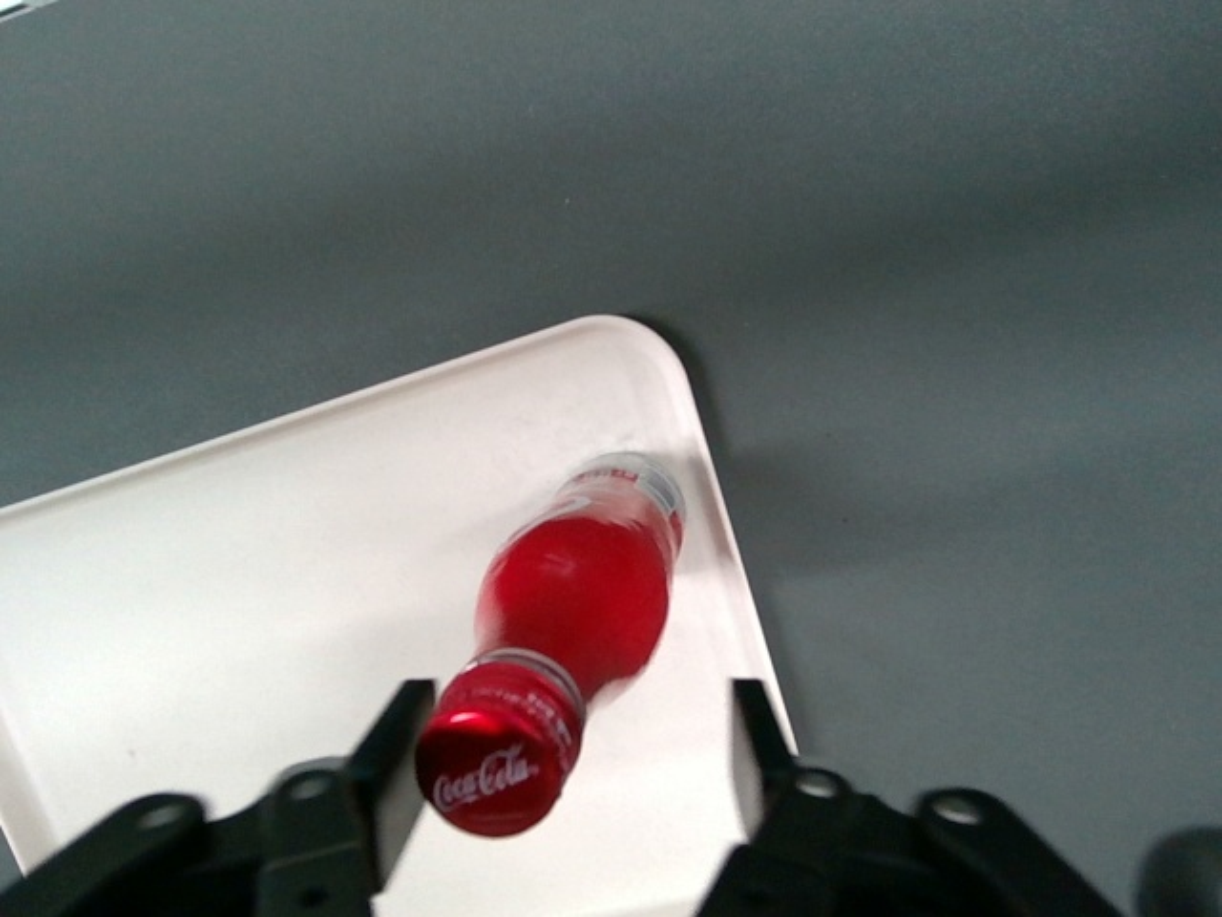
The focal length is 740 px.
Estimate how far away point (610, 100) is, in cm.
27.8
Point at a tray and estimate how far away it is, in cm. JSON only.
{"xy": [218, 606], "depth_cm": 32.8}
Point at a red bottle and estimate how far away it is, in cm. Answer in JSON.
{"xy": [575, 593], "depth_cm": 17.3}
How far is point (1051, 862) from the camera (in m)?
0.087
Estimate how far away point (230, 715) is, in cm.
33.6
